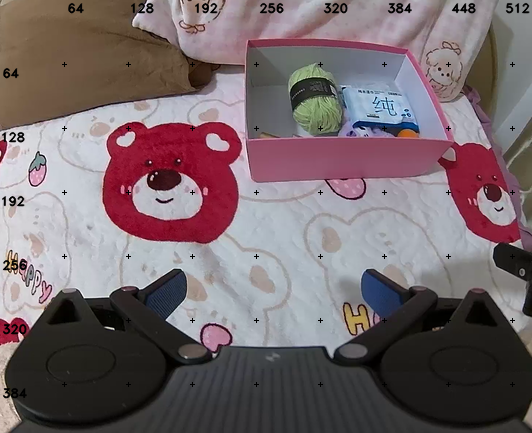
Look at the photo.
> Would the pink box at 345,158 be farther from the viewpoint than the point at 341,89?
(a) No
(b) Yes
a
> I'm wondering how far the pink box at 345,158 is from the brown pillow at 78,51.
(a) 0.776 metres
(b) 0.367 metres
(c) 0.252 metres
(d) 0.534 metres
d
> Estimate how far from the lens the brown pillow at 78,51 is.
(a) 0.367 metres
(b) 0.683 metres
a
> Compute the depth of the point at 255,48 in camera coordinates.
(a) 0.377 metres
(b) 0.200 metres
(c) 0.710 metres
a
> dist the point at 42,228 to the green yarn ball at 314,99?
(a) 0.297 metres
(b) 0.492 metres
b
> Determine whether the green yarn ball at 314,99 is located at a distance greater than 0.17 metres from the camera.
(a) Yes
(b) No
a
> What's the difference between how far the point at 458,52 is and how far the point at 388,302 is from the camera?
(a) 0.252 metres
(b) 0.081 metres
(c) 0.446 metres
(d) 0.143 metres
a
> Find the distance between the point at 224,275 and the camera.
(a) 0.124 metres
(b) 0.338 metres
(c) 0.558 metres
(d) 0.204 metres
b
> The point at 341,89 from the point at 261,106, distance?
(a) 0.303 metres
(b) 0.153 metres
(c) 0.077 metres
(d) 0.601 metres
b
